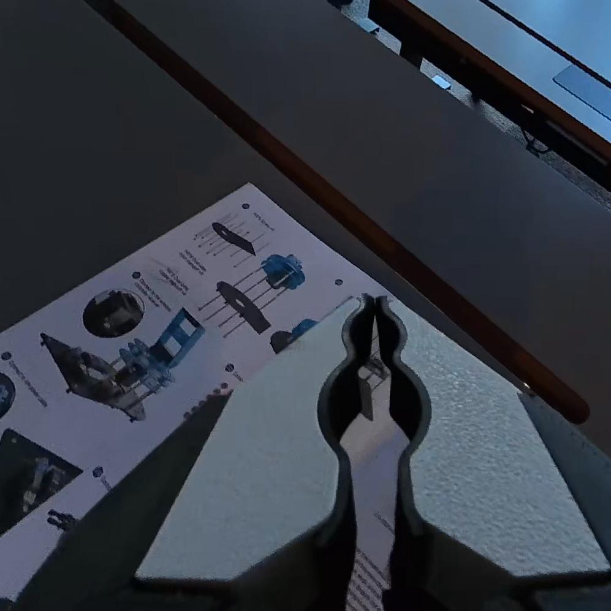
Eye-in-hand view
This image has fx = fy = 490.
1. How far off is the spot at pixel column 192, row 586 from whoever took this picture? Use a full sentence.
Relative to the camera, the spot at pixel column 192, row 586 sits at a depth of 64 millimetres.
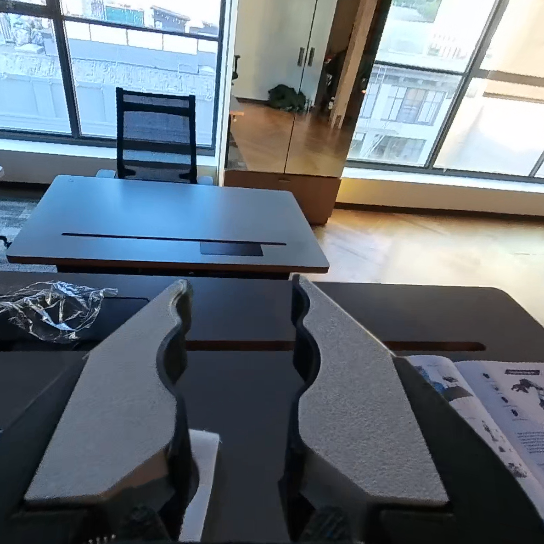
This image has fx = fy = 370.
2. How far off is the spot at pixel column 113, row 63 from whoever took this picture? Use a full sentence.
Relative to the camera, the spot at pixel column 113, row 63 sits at a depth of 2997 millimetres.
